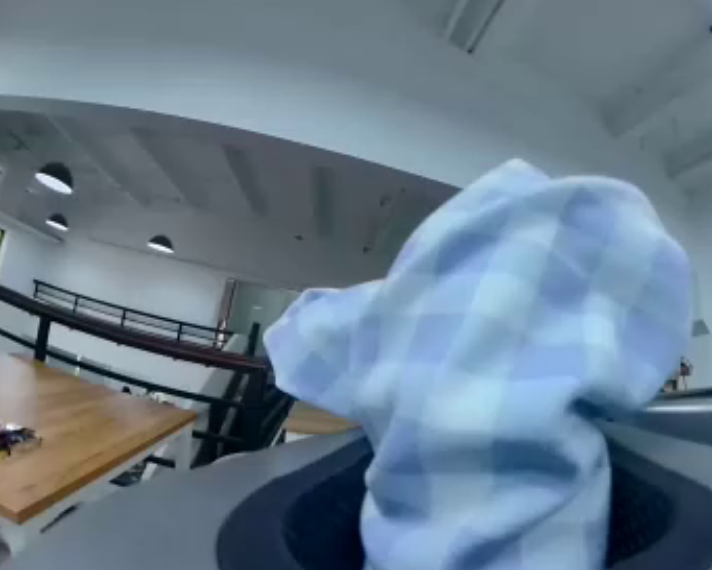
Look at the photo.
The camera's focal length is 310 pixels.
range delta the spot at pixel (374, 274) minus the spot at pixel (550, 101): 5.51 meters
the spot at pixel (259, 117) → the spot at pixel (550, 101) length: 2.11 meters
the spot at pixel (259, 117) depth value: 1.72 meters
front-most of the spot at pixel (228, 322), the spot at pixel (677, 140): The spot at pixel (677, 140)
the spot at pixel (320, 193) z-depth: 5.46 meters
the spot at pixel (324, 163) distance to camera: 1.87 meters
